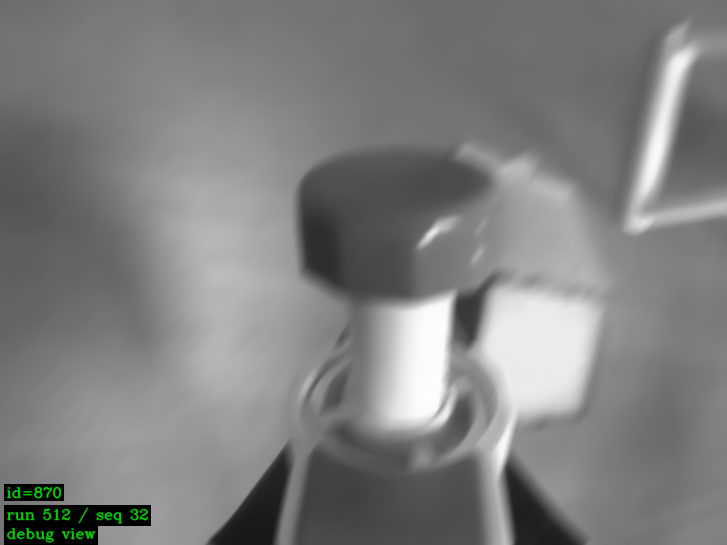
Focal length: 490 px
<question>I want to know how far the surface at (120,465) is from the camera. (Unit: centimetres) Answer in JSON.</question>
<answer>{"answer_cm": 24.3}</answer>
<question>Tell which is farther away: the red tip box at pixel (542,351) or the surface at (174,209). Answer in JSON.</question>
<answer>{"answer": "red tip box at pixel (542,351)"}</answer>
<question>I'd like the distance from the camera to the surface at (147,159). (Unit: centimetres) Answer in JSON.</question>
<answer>{"answer_cm": 22.7}</answer>
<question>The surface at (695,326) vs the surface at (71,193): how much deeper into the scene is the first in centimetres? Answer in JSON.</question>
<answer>{"answer_cm": 33.9}</answer>
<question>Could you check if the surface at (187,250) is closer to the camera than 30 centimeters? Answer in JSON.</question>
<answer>{"answer": true}</answer>
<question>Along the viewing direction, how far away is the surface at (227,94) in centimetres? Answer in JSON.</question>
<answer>{"answer_cm": 24.1}</answer>
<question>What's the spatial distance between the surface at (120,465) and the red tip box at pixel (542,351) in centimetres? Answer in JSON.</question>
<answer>{"answer_cm": 25.0}</answer>
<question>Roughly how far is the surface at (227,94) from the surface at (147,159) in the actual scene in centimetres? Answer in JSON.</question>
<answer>{"answer_cm": 5.0}</answer>
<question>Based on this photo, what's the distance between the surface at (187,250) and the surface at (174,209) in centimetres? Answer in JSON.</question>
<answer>{"answer_cm": 2.1}</answer>
